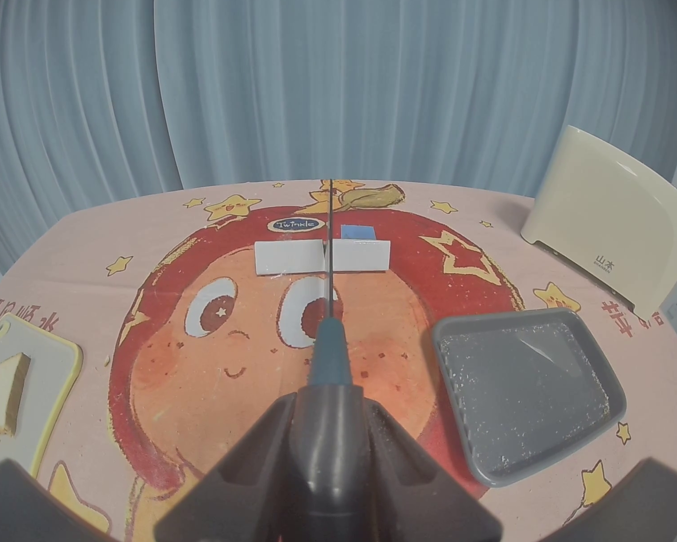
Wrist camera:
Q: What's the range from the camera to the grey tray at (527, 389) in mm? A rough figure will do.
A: 117
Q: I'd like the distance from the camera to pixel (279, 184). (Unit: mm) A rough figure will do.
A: 373
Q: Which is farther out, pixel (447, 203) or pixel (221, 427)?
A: pixel (447, 203)
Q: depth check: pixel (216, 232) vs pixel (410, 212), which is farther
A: pixel (410, 212)
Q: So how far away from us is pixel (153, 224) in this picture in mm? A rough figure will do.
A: 277
